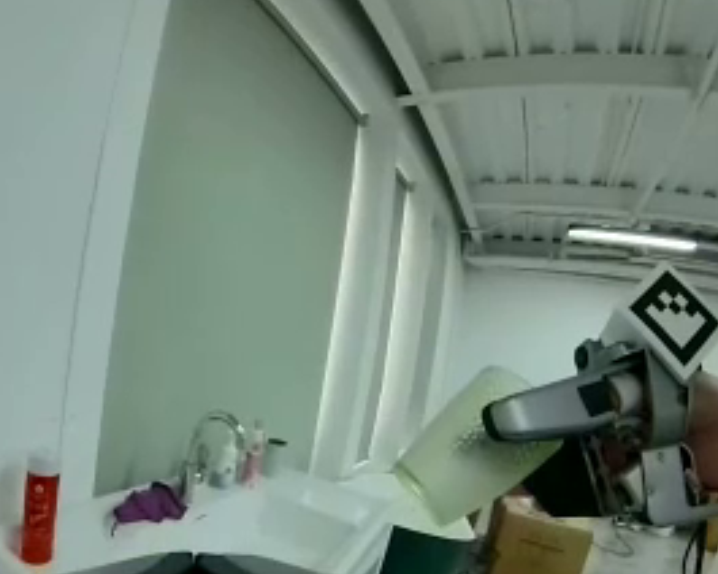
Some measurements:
Question: Is it the point at (499, 556) or the pale cup at (461, 450) that's closer to the camera? Tell me briefly.
Answer: I'd say the pale cup at (461, 450).

Question: Is it the point at (209, 17) or the point at (293, 456) that's closer to the camera? Tell me briefly.
Answer: I'd say the point at (209, 17).

Question: Is it the point at (237, 93) or the point at (196, 199) that's closer to the camera? Tell me briefly.
Answer: I'd say the point at (196, 199).

